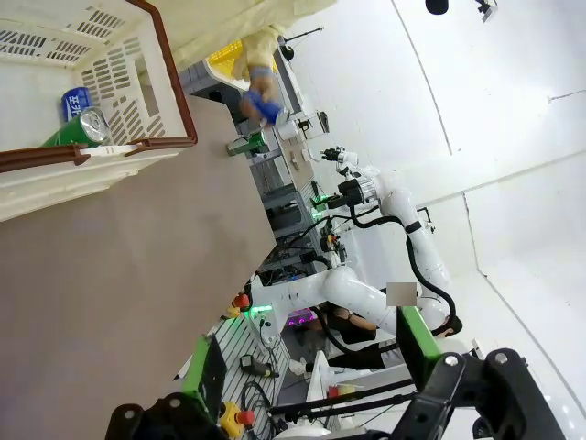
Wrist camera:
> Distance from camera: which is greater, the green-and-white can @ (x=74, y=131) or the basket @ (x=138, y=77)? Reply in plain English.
It would be the basket.
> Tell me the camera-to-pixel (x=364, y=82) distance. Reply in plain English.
It's roughly 430.3 cm from the lens.
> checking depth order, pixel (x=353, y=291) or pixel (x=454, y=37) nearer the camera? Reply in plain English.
Pixel (x=353, y=291) is nearer the lens.
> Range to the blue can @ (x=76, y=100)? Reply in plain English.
I'd say 42.5 cm.
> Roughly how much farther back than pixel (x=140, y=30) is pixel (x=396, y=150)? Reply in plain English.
406.9 cm behind.
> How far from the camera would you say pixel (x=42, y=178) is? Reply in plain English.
23.1 cm from the camera.
